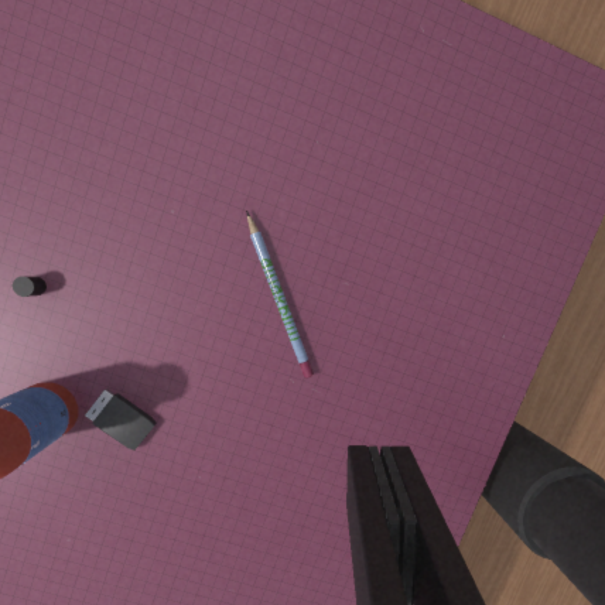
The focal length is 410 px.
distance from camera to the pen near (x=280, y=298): 32 centimetres
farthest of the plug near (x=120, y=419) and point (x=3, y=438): the plug near (x=120, y=419)
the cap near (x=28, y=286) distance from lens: 31 centimetres
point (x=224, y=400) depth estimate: 33 centimetres
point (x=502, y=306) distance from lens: 34 centimetres
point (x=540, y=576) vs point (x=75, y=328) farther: point (x=540, y=576)
